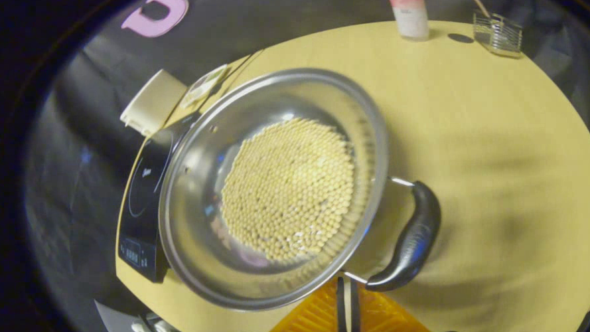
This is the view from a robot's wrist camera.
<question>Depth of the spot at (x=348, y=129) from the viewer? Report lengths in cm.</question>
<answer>It's roughly 21.6 cm from the lens.</answer>
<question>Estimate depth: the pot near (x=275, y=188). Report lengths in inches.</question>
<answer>Maybe 9.6 in.</answer>
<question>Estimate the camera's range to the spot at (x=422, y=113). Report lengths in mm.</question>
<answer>The camera is 219 mm from the spot at (x=422, y=113).</answer>
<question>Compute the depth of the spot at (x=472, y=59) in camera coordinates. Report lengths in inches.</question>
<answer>The spot at (x=472, y=59) sits about 8.9 in away.</answer>
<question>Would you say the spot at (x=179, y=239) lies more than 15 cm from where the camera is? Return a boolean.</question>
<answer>True</answer>
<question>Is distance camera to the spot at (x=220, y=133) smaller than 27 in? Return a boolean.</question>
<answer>True</answer>
